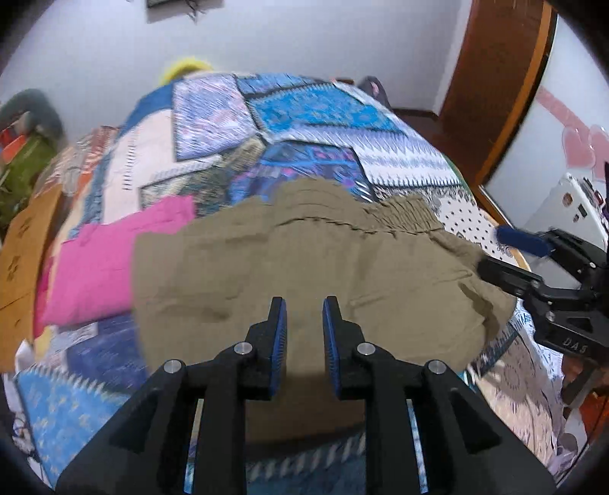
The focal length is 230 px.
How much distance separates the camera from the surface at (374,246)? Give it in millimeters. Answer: ~172 millimeters.
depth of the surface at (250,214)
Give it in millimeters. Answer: ~209 millimeters.
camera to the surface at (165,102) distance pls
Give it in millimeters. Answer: ~415 millimeters.
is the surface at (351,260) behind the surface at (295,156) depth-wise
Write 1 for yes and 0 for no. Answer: 0
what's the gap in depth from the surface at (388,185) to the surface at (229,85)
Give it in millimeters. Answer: ~169 millimeters.
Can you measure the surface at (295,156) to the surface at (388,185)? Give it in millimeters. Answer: ~137 millimeters.
